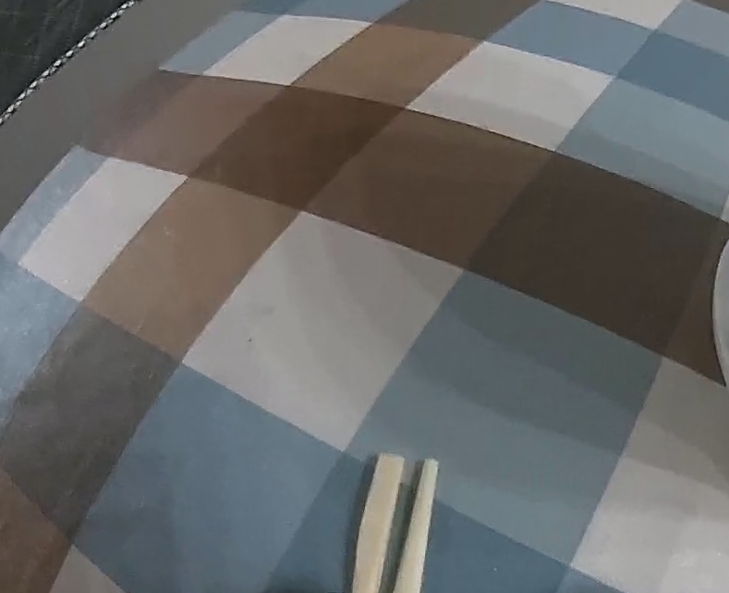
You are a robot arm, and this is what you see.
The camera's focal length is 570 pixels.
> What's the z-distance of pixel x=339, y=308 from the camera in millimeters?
168 mm
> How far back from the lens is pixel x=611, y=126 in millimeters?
199 mm
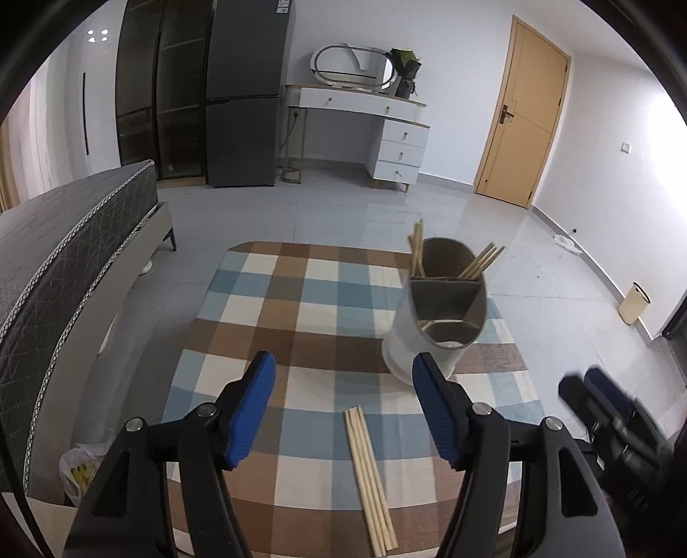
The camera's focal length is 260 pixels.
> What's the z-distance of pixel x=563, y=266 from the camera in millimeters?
1565 mm
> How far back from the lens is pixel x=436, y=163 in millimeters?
2159 mm
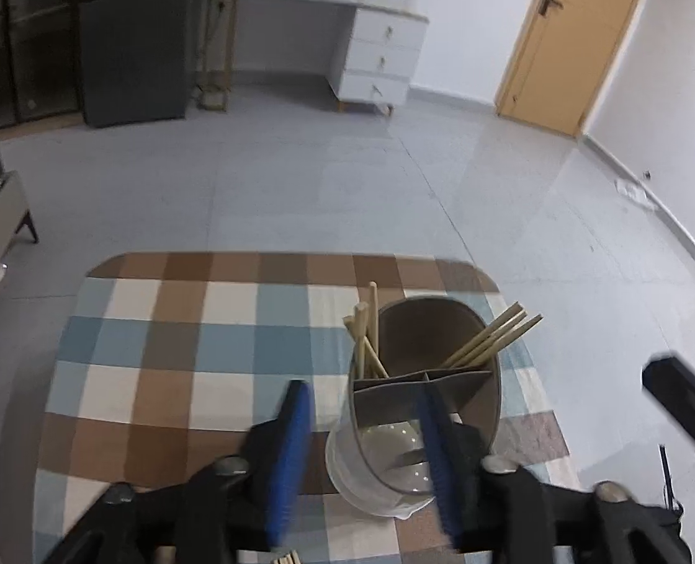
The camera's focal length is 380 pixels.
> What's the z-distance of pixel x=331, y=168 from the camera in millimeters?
1373 mm
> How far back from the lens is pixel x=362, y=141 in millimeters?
1582 mm
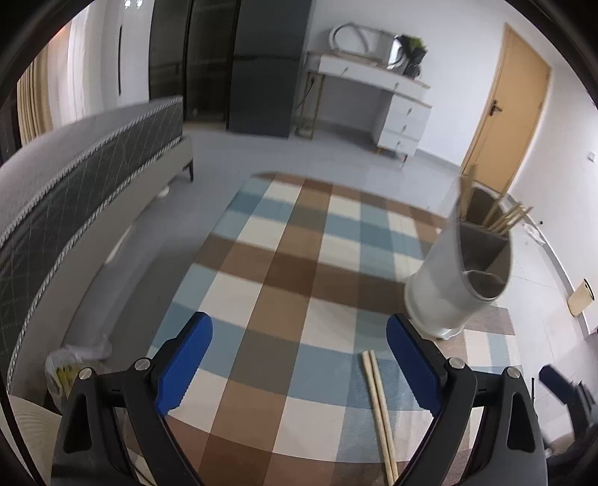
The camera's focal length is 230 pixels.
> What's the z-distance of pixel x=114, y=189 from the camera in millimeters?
527 mm
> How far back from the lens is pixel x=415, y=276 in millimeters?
284 mm
